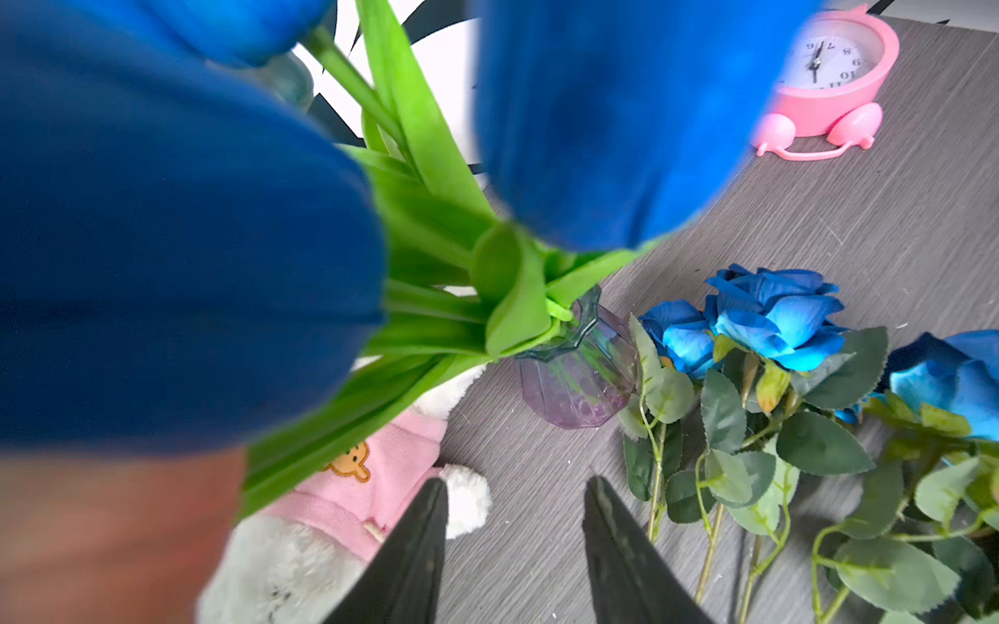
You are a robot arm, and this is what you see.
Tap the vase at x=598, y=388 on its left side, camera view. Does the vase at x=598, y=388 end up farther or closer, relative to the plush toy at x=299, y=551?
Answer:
farther
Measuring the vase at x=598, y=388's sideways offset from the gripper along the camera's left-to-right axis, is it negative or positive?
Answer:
positive
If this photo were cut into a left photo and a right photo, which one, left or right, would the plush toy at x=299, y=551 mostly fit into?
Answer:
left
